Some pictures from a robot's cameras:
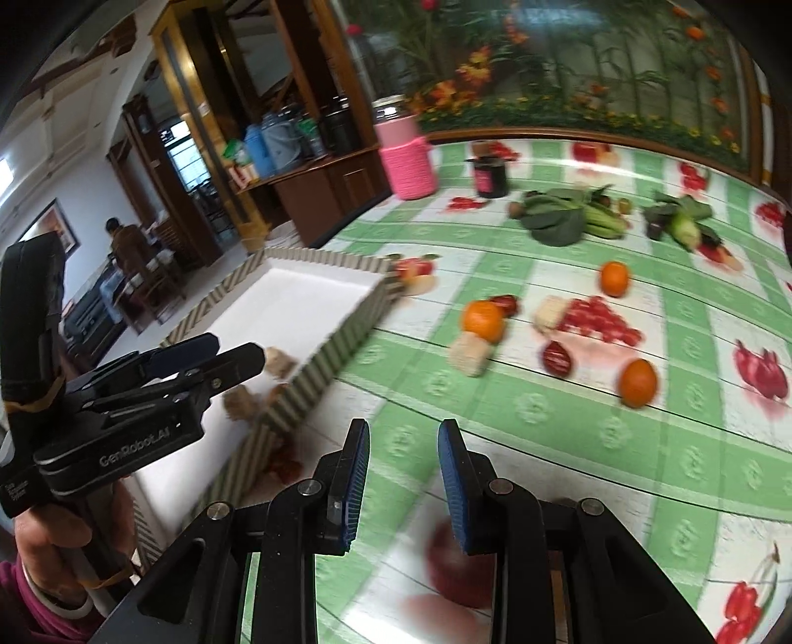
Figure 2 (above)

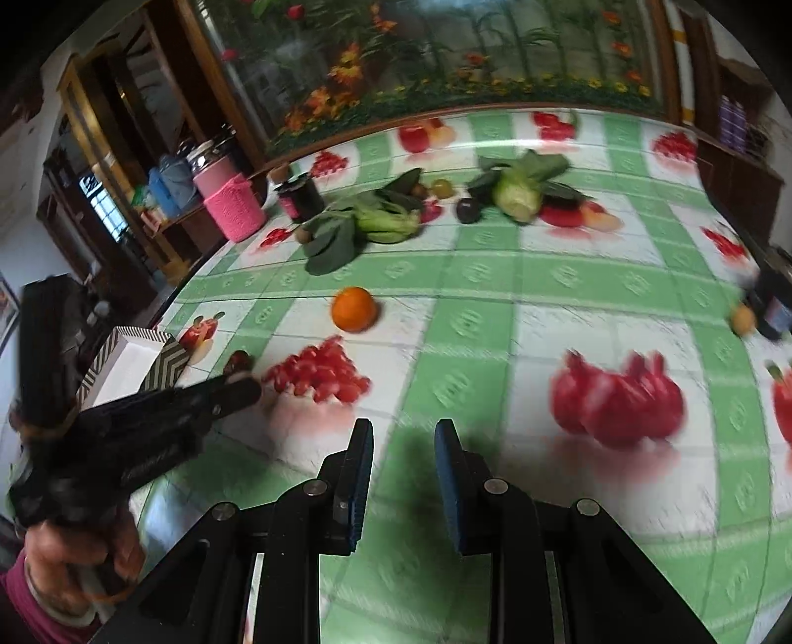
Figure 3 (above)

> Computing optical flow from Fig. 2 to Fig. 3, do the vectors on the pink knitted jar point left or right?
left
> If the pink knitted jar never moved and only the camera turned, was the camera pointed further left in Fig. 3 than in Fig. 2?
no
